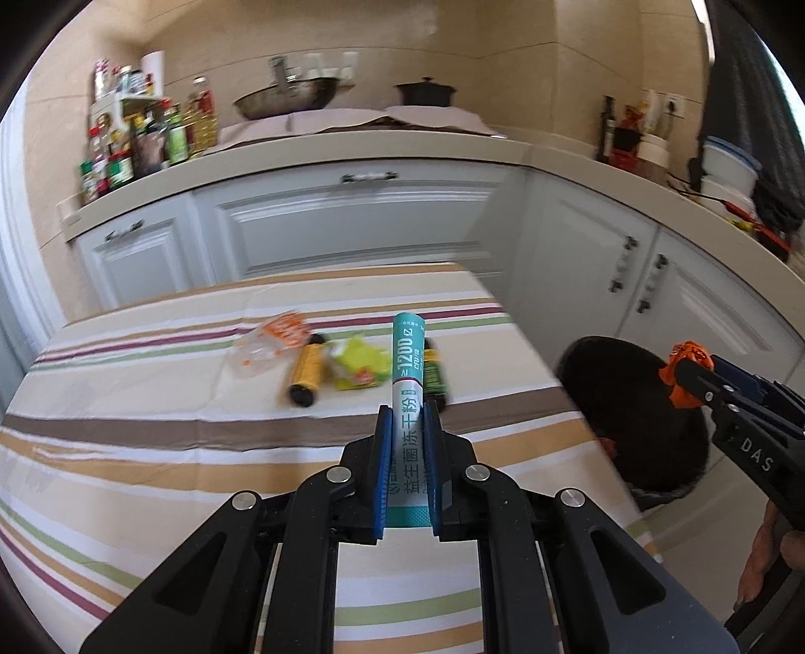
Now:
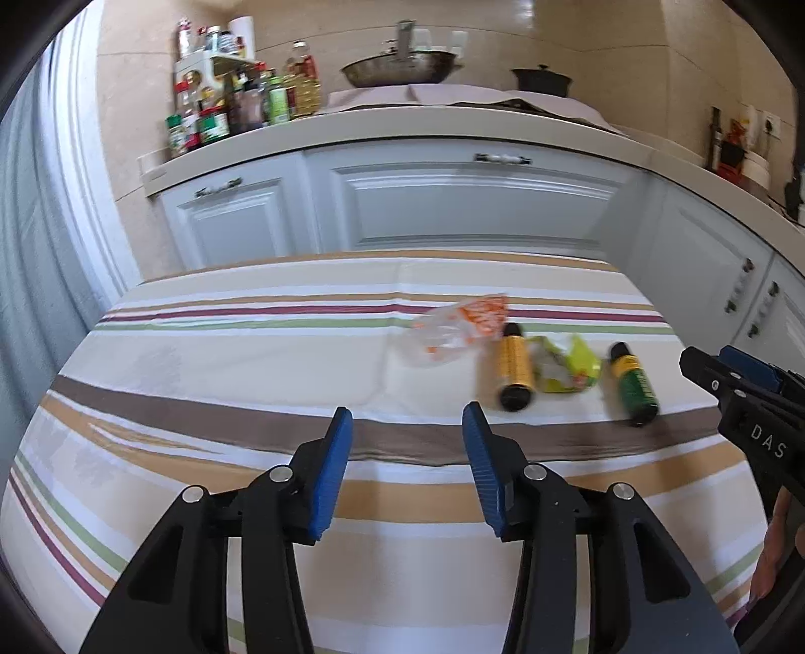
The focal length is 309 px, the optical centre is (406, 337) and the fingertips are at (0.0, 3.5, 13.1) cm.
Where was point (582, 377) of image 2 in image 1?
[367, 374]
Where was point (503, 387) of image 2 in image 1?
[289, 387]
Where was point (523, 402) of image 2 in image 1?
[308, 399]
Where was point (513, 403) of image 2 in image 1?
[302, 400]
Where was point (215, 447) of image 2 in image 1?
[111, 449]
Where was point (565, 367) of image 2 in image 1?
[344, 366]
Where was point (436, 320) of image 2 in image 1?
[250, 339]
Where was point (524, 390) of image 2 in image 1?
[304, 389]
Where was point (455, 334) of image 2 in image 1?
[265, 349]
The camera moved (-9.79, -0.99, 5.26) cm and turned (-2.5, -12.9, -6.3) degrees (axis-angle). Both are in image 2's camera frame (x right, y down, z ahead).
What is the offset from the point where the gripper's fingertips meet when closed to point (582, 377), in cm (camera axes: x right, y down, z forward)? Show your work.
In image 1: (367, 374)
Lens distortion: too large to triangulate
Depth ≈ 18.3 cm
Right of the camera ≈ 11.9 cm
Down from the camera ≈ 2.7 cm
From the fingertips = (right, down, depth) − fingertips = (11.9, 2.7, 18.3) − (0.0, 3.5, 13.1) = (11.9, -0.8, 5.2) cm
Would closing now pinch that exact spot? no
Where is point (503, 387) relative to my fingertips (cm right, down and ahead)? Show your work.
In image 1: (289, 387)
Lens distortion: too large to triangulate
Depth ≈ 17.9 cm
Right of the camera ≈ 5.9 cm
Down from the camera ≈ 3.0 cm
From the fingertips = (right, down, depth) − fingertips = (5.9, 3.0, 17.9) − (0.0, 3.5, 13.1) = (5.9, -0.5, 4.8) cm
Would closing now pinch that exact spot? no
